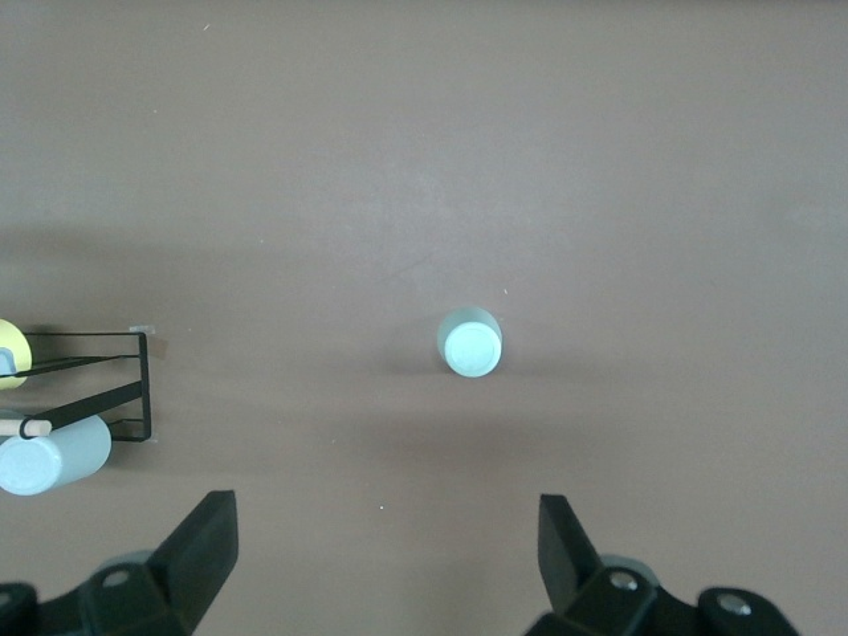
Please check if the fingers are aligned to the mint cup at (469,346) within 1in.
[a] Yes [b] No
[b] No
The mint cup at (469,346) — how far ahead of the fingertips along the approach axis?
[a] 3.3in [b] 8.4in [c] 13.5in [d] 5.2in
[c] 13.5in
